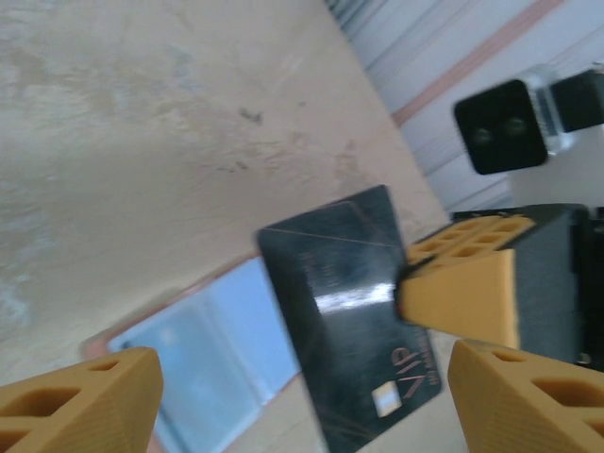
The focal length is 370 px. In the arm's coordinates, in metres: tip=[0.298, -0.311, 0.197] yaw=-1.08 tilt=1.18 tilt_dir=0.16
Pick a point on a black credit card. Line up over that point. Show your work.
Black credit card: at (350, 310)
Where the gripper would land: (108, 423)
Gap right in the image ≈ 0.028 m
Gap up in the image ≈ 0.023 m
Image right, in the arm's axes = (cos(yaw), sin(yaw)) = (cos(-1.08), sin(-1.08)) = (0.471, -0.882)
Image up, in the arm's axes = (-sin(yaw), cos(yaw)) = (0.882, 0.471)
Move = gap right × image right + gap up × image up = 0.028 × (0.471, -0.882) + 0.023 × (0.882, 0.471) = (0.033, -0.014) m
New position = tip + move = (0.298, -0.311) + (0.033, -0.014) = (0.331, -0.325) m
Length of the move = √(0.033² + (-0.014)²) = 0.036 m
Lined up already (within 0.02 m)? 0.036 ≥ 0.02, so no
